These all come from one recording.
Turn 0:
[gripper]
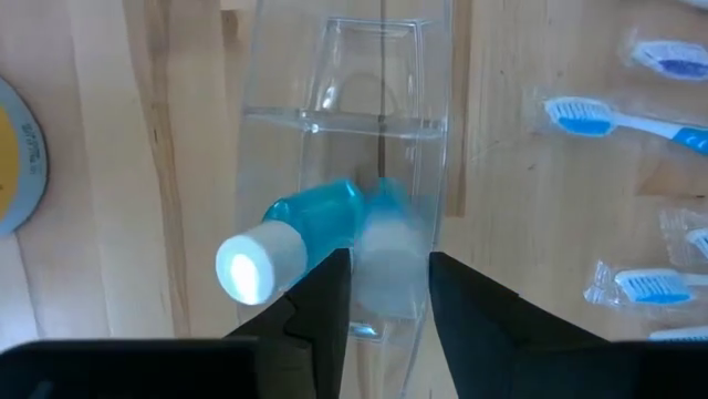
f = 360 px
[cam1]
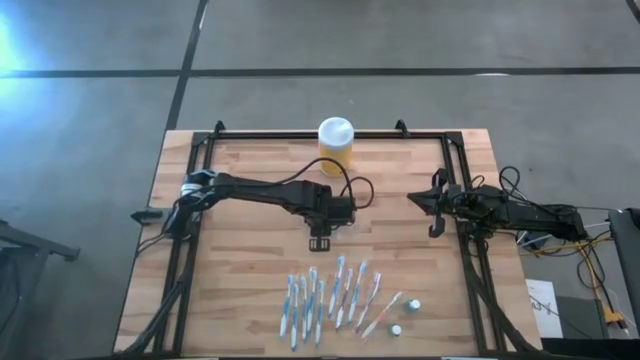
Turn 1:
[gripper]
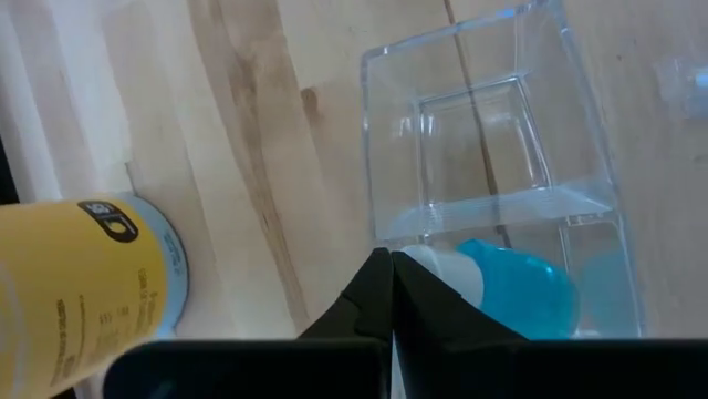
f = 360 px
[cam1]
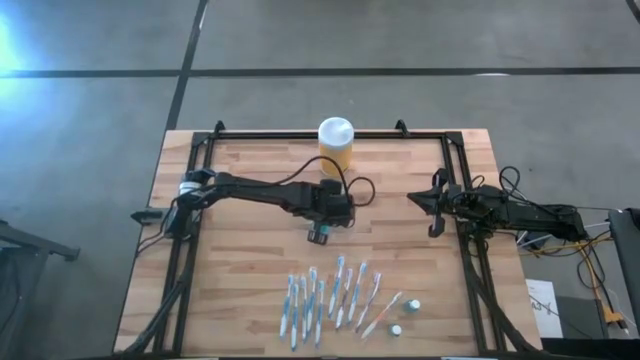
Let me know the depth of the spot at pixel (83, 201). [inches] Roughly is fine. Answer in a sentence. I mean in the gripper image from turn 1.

The camera is separated from the spot at pixel (83, 201) by 8 inches.

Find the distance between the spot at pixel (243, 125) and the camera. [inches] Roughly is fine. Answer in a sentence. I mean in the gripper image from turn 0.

Judging by eye, the spot at pixel (243, 125) is 8 inches from the camera.

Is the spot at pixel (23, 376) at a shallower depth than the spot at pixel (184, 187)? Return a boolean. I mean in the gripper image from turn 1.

true

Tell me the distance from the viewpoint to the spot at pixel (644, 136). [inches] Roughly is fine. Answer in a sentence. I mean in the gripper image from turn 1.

The photo places the spot at pixel (644, 136) at a depth of 7 inches.

